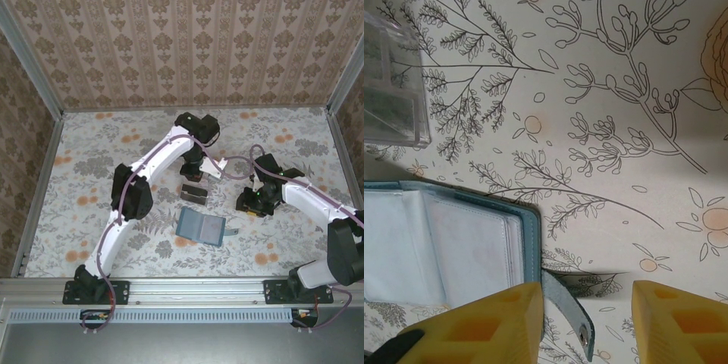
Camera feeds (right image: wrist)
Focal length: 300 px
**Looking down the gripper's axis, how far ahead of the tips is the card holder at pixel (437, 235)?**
~9.0 centimeters.

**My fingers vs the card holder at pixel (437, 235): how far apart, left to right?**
9.5 centimeters left.

